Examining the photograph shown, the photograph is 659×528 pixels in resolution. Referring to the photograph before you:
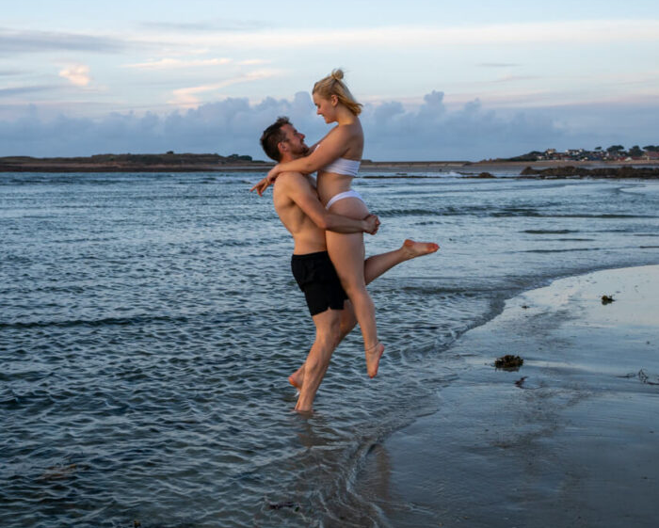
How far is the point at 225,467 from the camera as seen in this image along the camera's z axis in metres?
5.52

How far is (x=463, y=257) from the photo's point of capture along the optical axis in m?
19.3

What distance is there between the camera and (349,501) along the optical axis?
16.0 ft

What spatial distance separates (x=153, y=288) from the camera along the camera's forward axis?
559 inches

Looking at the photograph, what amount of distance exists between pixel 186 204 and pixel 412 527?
1804 inches

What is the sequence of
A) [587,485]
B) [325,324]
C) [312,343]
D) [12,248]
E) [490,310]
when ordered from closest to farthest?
[587,485] → [325,324] → [312,343] → [490,310] → [12,248]

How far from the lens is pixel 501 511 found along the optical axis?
455 cm

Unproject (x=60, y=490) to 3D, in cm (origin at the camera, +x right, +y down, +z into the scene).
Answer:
(-181, 153, 512)

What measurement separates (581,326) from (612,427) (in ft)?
14.2

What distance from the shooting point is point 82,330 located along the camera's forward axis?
10.4m

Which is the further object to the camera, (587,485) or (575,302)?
(575,302)

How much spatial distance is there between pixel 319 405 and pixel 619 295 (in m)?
7.23

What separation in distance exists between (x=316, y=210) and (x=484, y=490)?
2.41m

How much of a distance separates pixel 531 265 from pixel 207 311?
8394 mm

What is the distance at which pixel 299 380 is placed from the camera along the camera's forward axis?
6.95 m

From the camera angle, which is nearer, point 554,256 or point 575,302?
point 575,302

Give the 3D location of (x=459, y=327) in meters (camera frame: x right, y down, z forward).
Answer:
(1.81, 0.88, 10.61)

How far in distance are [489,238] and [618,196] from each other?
27310mm

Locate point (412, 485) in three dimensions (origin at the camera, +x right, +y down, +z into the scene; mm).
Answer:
(556, 1475, 5063)

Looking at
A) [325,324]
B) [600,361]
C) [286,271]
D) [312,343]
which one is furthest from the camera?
[286,271]

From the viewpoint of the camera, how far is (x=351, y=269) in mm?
6301

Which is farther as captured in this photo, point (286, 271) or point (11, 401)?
point (286, 271)

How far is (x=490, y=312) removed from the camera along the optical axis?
38.3 ft
